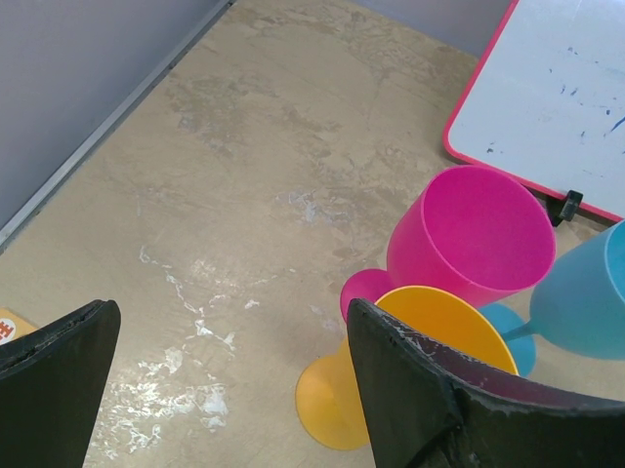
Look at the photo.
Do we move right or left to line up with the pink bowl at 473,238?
Right, that's it.
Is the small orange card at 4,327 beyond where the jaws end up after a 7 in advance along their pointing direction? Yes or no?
no
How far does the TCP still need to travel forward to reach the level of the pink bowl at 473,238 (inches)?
Close to 4.7 in.
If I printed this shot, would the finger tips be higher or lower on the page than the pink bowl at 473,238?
The finger tips are lower in the shot.
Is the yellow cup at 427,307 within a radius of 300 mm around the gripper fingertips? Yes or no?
yes
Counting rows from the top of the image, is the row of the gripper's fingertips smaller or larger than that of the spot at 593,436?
The row number is smaller for the gripper's fingertips.
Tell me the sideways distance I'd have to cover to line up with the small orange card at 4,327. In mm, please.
193 mm to the left, approximately.
